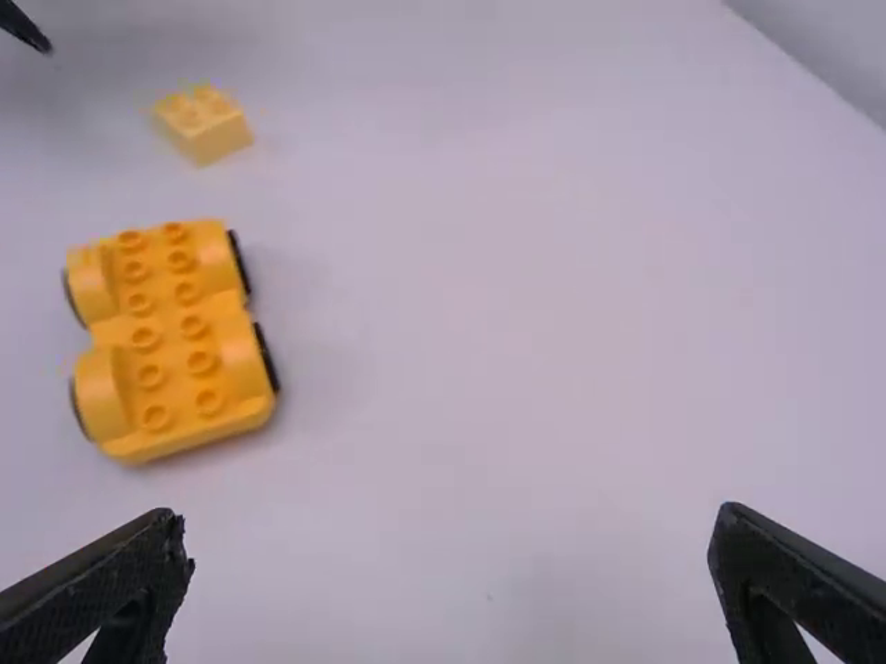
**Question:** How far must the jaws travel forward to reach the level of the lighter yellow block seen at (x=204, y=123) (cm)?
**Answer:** ~20.4 cm

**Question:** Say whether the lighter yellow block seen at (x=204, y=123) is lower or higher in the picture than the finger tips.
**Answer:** higher

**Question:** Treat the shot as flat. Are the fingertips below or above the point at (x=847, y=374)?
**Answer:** below

